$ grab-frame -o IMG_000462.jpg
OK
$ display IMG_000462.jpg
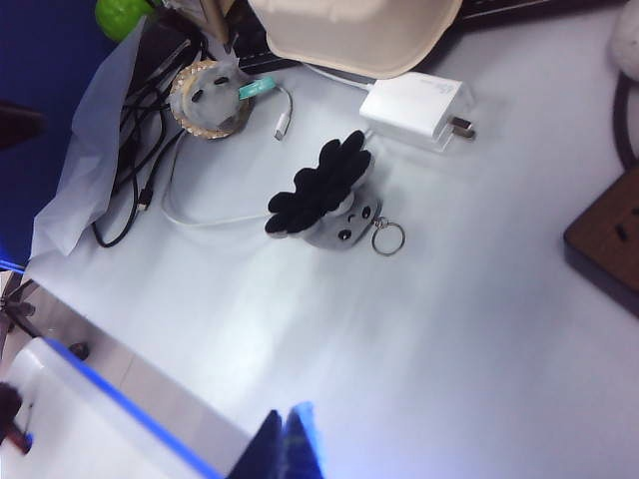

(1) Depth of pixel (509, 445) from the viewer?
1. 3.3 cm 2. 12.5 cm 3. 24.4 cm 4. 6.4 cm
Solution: 3
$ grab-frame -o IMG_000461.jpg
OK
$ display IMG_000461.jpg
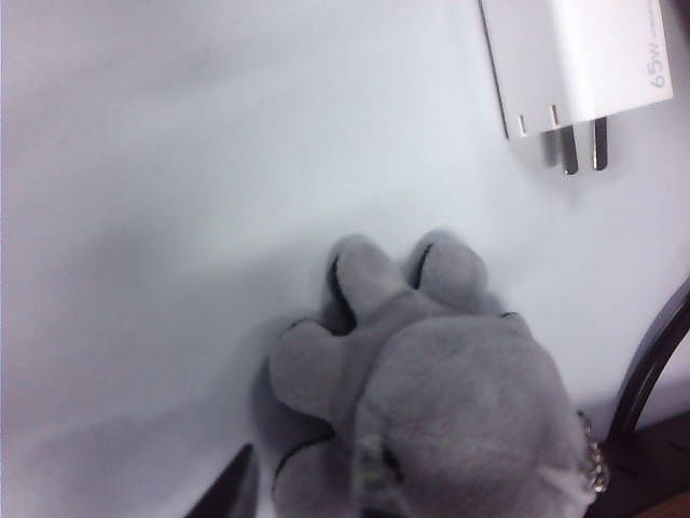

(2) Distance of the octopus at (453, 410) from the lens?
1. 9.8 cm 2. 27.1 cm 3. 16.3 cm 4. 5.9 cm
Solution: 1
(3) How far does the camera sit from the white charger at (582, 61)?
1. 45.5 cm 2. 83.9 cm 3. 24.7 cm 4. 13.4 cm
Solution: 4
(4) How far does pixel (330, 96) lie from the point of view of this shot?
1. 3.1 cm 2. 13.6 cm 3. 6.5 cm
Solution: 2
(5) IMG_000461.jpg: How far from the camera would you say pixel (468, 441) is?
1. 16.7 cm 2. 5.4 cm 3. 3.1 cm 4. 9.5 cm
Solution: 4
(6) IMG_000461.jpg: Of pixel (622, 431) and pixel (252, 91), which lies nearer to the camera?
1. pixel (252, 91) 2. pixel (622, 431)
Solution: 1
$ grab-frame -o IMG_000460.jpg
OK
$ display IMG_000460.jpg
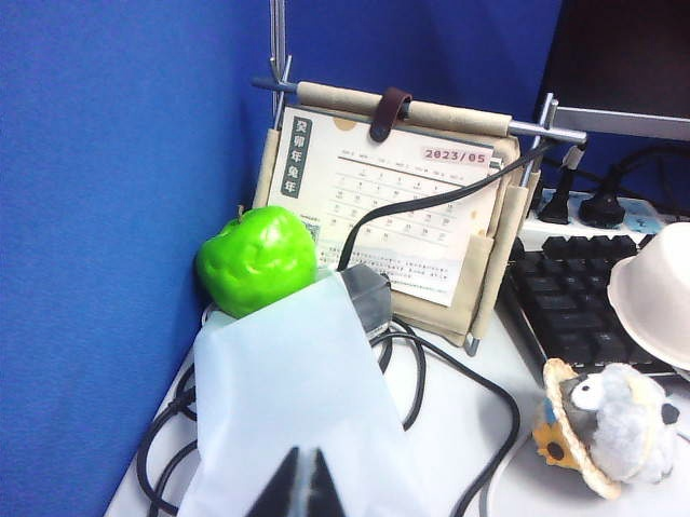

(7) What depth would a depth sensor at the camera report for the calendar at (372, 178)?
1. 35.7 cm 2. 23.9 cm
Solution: 1
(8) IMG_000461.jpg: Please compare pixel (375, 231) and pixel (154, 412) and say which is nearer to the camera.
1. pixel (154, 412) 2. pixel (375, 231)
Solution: 1
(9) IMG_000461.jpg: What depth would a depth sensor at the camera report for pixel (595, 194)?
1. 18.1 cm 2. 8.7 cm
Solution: 1
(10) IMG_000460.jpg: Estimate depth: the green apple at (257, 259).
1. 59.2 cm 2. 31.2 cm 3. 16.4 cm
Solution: 2
